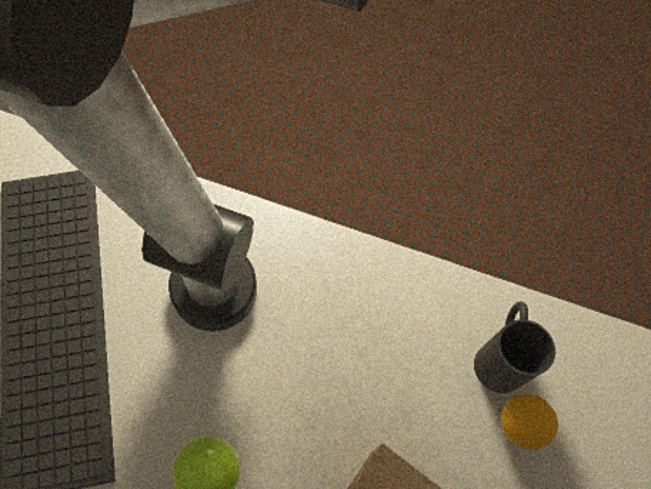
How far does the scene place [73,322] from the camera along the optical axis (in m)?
0.788

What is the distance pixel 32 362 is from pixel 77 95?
602 millimetres

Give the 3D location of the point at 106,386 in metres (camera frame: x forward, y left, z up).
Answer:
(0.762, 0.273, -0.177)

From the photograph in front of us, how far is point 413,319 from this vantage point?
0.835 m

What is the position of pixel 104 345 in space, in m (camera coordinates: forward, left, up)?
(0.786, 0.284, -0.130)

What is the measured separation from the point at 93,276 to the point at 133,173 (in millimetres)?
464

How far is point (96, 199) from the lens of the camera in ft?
2.883

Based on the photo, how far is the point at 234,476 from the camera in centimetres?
69.2

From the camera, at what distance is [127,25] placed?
28.9 cm

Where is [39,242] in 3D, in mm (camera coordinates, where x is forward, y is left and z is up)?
(831, 392, 3)

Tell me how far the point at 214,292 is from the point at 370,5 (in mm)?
1861

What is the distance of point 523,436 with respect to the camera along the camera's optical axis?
2.407 feet

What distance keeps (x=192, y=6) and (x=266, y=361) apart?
53.7 centimetres

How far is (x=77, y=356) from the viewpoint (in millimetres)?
771

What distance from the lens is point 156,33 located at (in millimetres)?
2213

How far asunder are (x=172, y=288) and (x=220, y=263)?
0.184m

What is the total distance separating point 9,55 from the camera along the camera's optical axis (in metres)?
0.221
